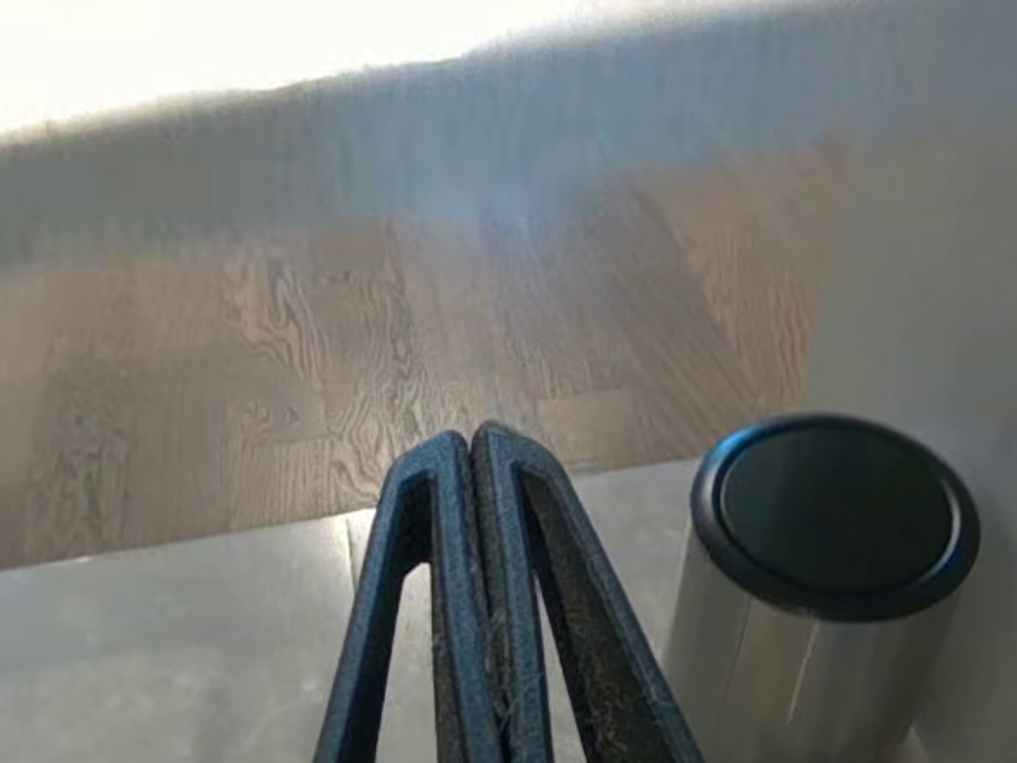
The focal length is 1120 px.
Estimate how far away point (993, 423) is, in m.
0.791
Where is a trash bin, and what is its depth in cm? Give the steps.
Pixel: (834, 511)
Opposite edges: (683, 574), (928, 666)
Size in the image = sqrt((928 - 683)^2 + (666 - 574)^2) = 262 px
Actual size ≈ 18.5 cm
Distance from the camera = focal length * actual size / size in the image = 1120 * 18.5 / 262 = 79.1 cm
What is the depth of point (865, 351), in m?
0.966
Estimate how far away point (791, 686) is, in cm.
81.9
